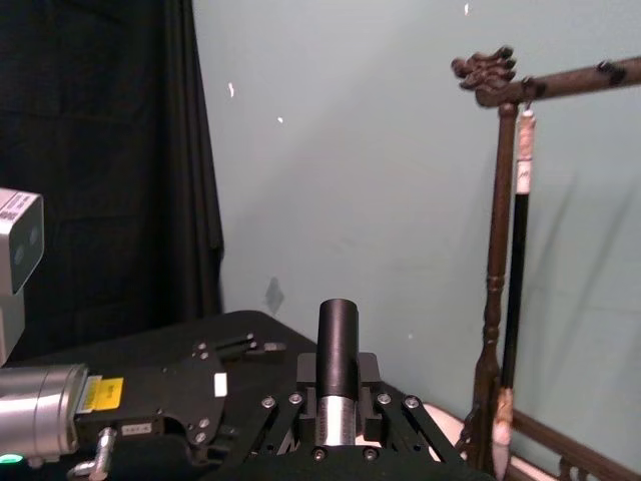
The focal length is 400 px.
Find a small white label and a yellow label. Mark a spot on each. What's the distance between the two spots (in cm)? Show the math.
Small white label: at (524, 165), depth ~ 24.5 cm
Yellow label: at (110, 388), depth ~ 27.3 cm
Gap across the image ~ 31.2 cm
Depth gap = 27.3 - 24.5 = 2.8 cm
Straight-line distance = sqrt(gap across the image**2 + depth gap**2) = sqrt(31.2**2 + 2.8**2) = 31.3 cm
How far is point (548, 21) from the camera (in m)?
0.342
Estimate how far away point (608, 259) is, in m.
0.324
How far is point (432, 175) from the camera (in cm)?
45.5
